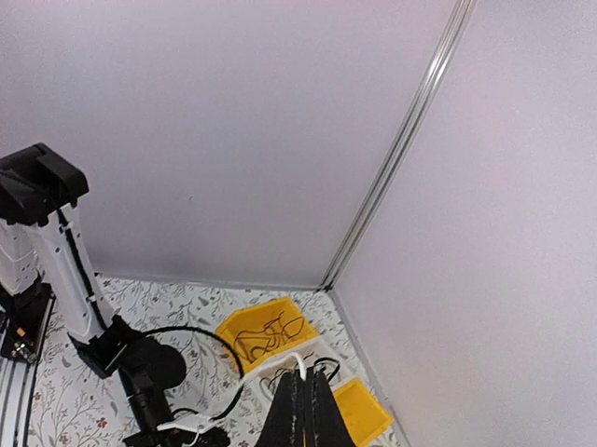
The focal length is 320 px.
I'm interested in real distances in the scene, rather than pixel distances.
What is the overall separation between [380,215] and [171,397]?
0.629 m

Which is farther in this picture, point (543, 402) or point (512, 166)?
point (512, 166)

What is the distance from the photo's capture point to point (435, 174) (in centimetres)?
63.5

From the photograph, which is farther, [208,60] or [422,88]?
[422,88]

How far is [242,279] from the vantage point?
861 mm

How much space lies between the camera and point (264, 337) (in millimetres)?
670

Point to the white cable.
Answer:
(298,361)

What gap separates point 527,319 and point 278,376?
0.474m

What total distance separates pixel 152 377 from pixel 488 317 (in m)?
0.534

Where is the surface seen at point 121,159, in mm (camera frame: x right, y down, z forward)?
(-365, -127, 574)

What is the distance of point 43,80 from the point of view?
0.425 m

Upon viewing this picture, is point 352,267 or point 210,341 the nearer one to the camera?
point 210,341

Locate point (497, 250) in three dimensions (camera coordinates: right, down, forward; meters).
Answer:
(0.344, 0.051, 0.479)

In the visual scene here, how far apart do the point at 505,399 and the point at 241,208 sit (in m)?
0.670

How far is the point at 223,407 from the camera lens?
1.667 feet

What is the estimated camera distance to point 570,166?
36.3 cm

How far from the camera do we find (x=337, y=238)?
86.6cm

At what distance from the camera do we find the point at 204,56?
508mm
